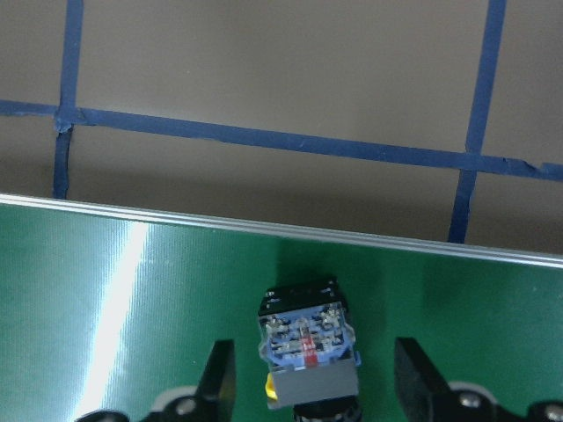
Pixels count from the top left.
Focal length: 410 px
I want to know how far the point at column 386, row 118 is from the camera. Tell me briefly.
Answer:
23.9 centimeters.
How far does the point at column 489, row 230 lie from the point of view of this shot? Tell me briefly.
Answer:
The depth is 24.5 centimeters.
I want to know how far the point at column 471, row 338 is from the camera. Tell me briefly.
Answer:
The point at column 471, row 338 sits about 18.0 centimeters away.
